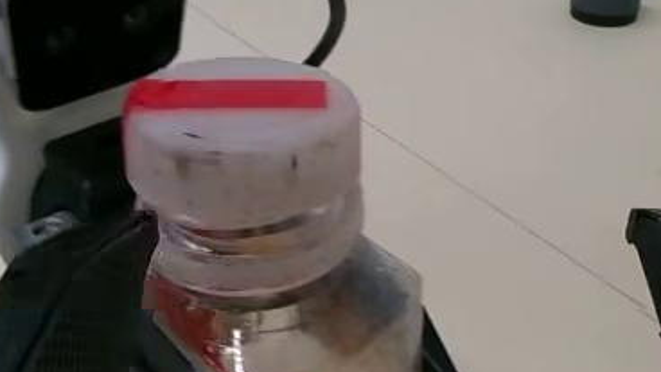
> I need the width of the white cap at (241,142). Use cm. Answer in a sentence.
The width across the white cap at (241,142) works out to 4 cm.
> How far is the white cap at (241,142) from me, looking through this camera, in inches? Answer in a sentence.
The white cap at (241,142) sits 4 in from the camera.
